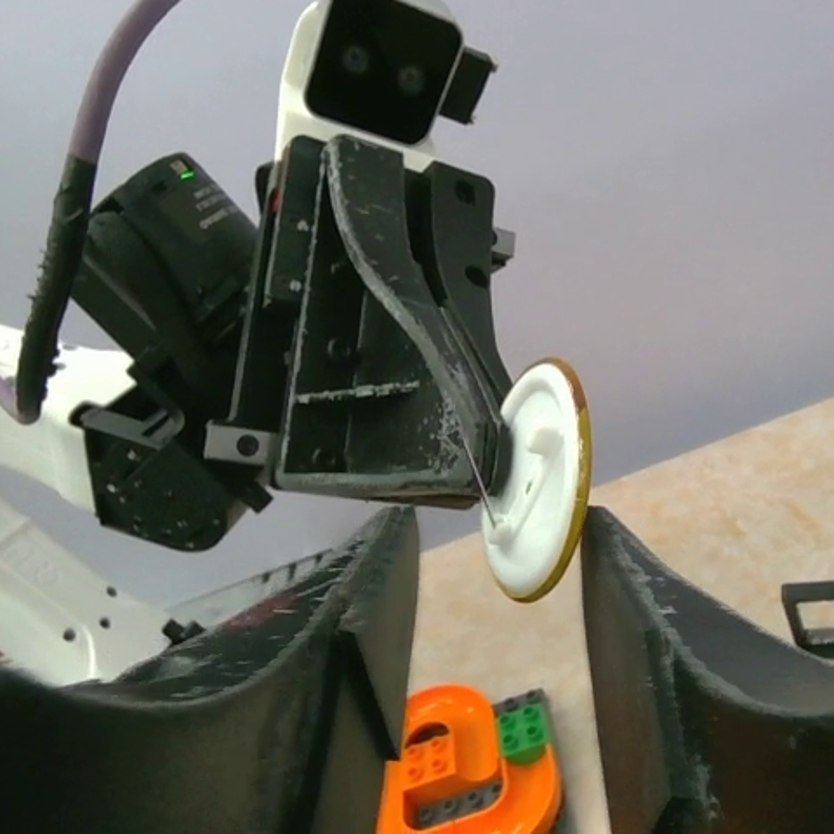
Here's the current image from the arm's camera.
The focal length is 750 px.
left/right shift for the brooch ... 0.3 in right
camera depth of the brooch ... 5.0 in
